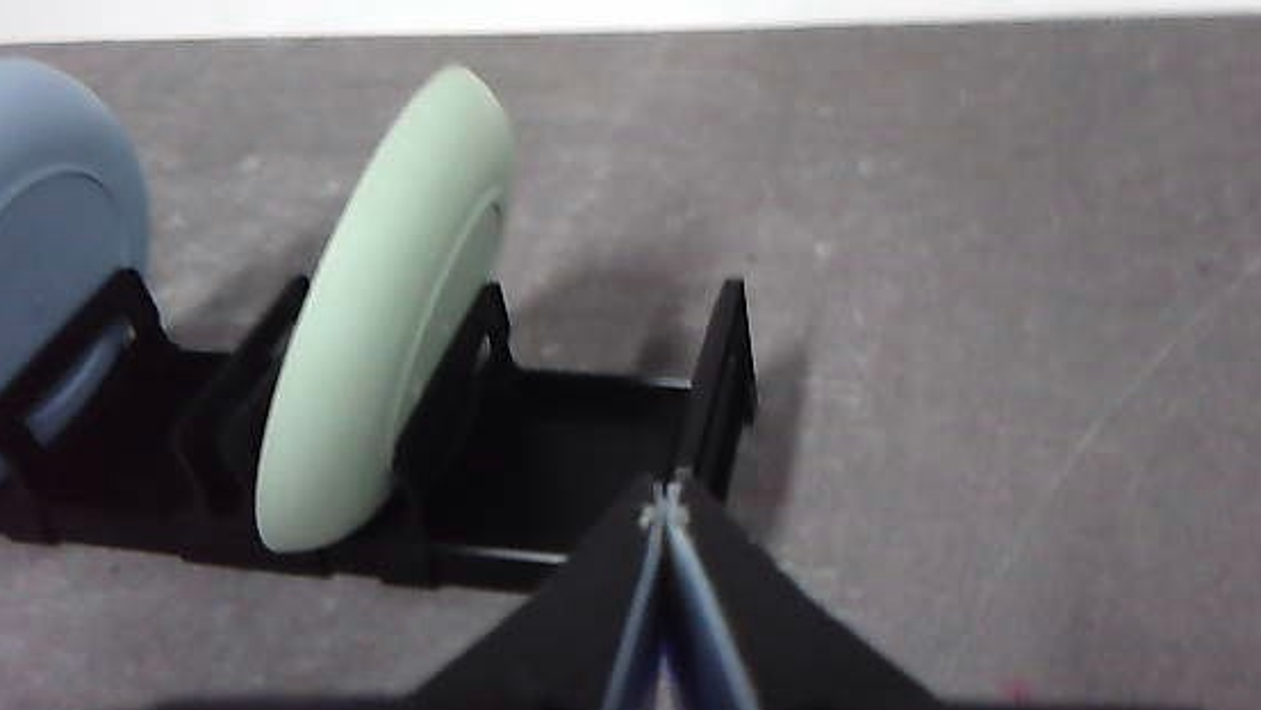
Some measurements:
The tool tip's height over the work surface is 25 centimetres.
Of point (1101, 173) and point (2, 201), point (1101, 173) is lower.
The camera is 35 centimetres above the work surface.
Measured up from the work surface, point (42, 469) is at 3 centimetres.
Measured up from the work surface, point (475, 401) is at 3 centimetres.
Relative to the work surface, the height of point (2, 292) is 12 centimetres.
